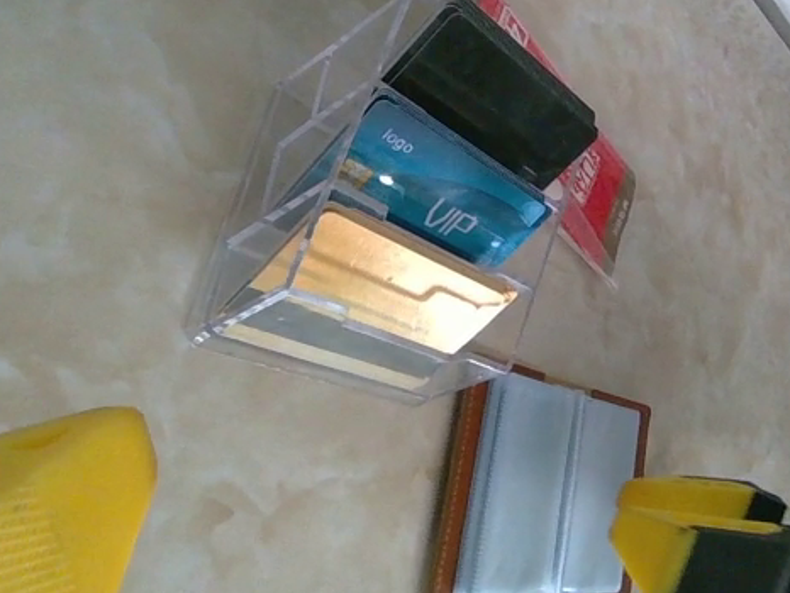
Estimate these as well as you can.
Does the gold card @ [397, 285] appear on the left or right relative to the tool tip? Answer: Left
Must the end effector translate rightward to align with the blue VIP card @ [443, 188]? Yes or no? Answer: No
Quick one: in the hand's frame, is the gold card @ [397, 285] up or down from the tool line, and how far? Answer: 2 inches down
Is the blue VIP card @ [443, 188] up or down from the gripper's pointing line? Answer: Down
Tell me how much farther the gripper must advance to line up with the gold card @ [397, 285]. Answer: 5 inches
